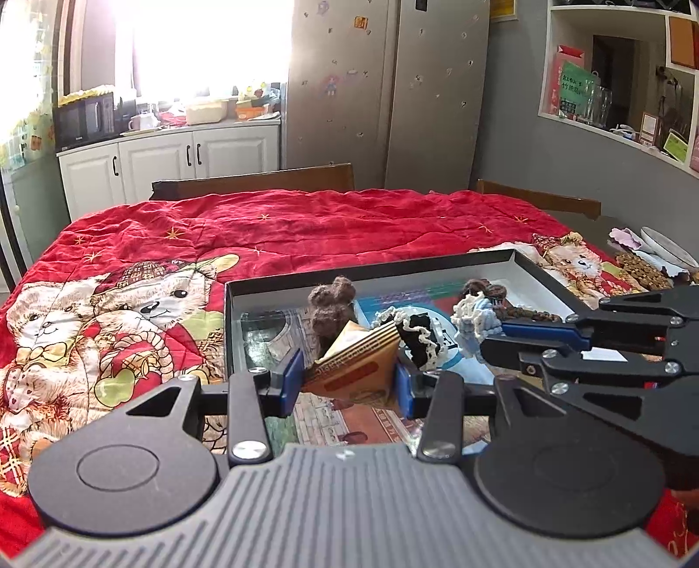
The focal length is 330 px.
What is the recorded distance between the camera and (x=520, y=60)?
1062mm

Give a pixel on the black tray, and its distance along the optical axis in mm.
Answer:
[547, 280], 305 mm

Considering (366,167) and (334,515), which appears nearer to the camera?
(334,515)

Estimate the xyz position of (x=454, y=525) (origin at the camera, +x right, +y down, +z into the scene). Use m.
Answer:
(0.016, 0.038, 0.037)

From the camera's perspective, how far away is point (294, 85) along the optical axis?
1118 mm

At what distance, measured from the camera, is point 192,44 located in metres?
1.48

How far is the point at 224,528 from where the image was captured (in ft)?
0.12

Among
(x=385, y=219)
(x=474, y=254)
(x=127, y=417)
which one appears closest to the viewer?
(x=127, y=417)

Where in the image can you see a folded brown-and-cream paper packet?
(358, 362)

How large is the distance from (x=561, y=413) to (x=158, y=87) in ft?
7.64

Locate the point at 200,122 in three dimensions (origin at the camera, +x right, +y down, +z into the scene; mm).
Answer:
(-787, -838, 1481)

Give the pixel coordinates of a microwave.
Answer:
(85, 120)

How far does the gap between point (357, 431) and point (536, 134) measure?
1.39 metres

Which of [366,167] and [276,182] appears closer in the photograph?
[276,182]

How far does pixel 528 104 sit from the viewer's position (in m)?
1.09

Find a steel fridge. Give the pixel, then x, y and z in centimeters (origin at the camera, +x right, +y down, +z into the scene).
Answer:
(389, 91), at (18.1, -78.5, 120.5)

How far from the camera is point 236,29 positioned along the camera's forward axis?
4.917ft

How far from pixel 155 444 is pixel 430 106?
151.5 cm

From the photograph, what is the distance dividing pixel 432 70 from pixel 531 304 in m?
1.29

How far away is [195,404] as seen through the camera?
80mm

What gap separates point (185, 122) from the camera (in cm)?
147.3
